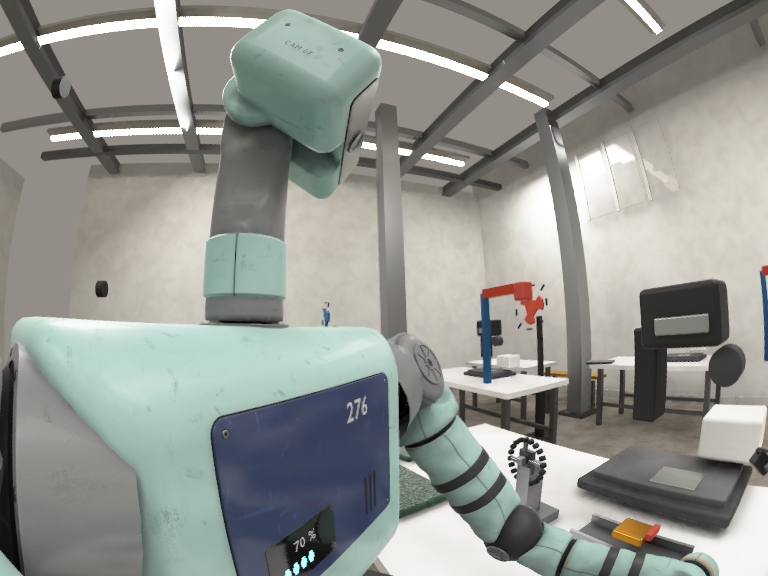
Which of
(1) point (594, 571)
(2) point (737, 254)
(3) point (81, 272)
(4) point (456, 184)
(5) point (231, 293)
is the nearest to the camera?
(5) point (231, 293)

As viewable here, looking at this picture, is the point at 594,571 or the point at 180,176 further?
the point at 180,176

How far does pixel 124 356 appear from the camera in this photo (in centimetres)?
10.3

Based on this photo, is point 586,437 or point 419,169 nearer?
point 586,437

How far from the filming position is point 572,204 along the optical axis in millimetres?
4341

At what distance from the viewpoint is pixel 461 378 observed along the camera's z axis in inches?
141.86

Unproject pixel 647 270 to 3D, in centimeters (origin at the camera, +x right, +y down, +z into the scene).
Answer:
(412.2, -27.4, 416.4)

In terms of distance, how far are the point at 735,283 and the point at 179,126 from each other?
8702 mm

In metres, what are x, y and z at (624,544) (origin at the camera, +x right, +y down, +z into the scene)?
(0.577, 0.615, 0.495)

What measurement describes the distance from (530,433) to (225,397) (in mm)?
4209

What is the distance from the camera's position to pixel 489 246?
802.8cm

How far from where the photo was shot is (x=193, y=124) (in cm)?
429.7

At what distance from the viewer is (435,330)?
747.1cm

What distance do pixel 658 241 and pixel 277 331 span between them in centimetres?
573.5

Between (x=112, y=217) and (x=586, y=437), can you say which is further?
(x=112, y=217)

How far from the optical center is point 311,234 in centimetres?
669.8

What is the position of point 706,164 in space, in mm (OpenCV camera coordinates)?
(4603, -1763, 3015)

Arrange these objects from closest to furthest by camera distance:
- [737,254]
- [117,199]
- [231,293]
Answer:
[231,293] → [737,254] → [117,199]

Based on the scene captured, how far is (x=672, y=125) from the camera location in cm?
342.9

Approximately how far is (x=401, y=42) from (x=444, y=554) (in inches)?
177.32

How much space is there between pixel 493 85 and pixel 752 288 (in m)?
4.512

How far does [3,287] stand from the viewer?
4052 millimetres

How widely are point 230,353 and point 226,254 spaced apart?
0.085 meters
